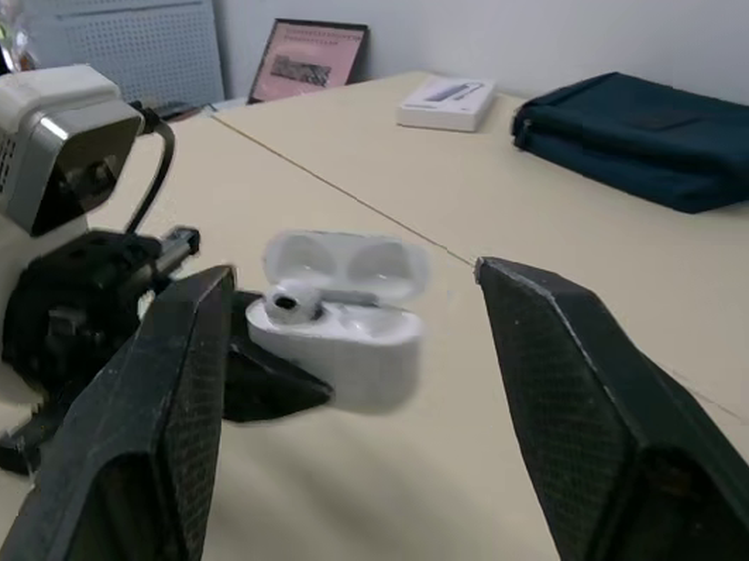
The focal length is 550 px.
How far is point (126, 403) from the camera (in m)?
0.063
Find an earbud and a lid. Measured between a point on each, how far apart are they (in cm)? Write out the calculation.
Earbud: pixel (294, 300), depth ≈ 14.4 cm
Lid: pixel (388, 268), depth ≈ 13.5 cm
Difference across the image ≈ 2.5 cm
Depth difference = 14.4 - 13.5 = 0.9 cm
Distance = √(difference across the image² + depth difference²) = √(2.5² + 0.9²) = 2.7 cm
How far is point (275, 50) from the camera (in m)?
1.306
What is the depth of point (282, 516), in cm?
24.1
